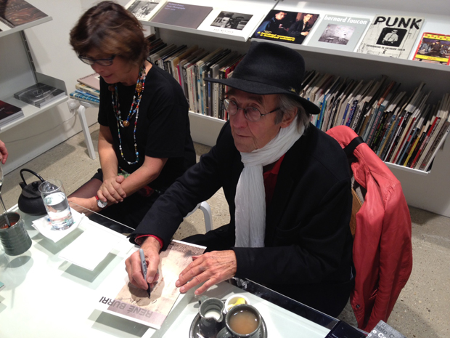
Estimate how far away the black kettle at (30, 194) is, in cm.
119.8
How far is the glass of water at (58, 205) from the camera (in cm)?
117.3
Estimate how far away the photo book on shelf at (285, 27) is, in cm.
200.6
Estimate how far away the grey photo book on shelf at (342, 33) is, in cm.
189.4
